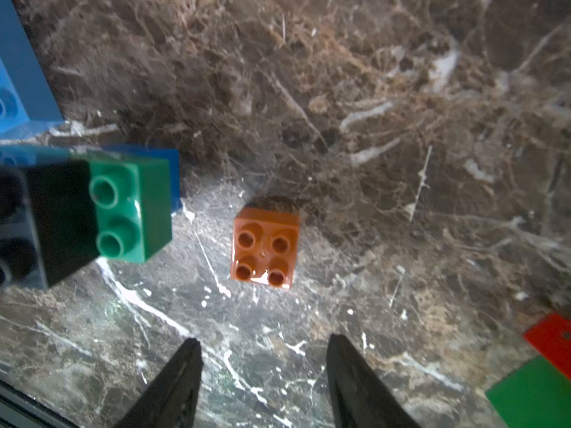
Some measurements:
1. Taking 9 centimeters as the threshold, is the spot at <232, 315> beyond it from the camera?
yes
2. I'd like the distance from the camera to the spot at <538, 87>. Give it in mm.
The camera is separated from the spot at <538, 87> by 110 millimeters.
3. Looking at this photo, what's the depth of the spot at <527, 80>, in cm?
In this image, the depth of the spot at <527, 80> is roughly 10.9 centimeters.
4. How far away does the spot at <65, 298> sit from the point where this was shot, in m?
From where the picture was taken, the spot at <65, 298> is about 0.157 meters away.
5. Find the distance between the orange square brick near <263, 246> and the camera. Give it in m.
The orange square brick near <263, 246> lies at roughly 0.117 meters from the camera.
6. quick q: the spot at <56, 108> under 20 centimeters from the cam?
yes
